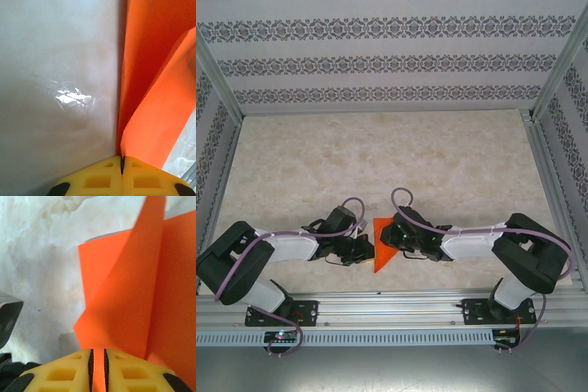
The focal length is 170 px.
how far is the orange paper at pixel column 157, row 85 off the gripper centerline, left or right? Answer: 2 cm right
how much further does the gripper need to advance to be level with the orange paper at pixel column 157, row 85 Answer: 2 cm
how much up/down does the arm need to go, in the gripper's own frame, to face the orange paper at pixel column 157, row 85 straight on Answer: 4 cm up
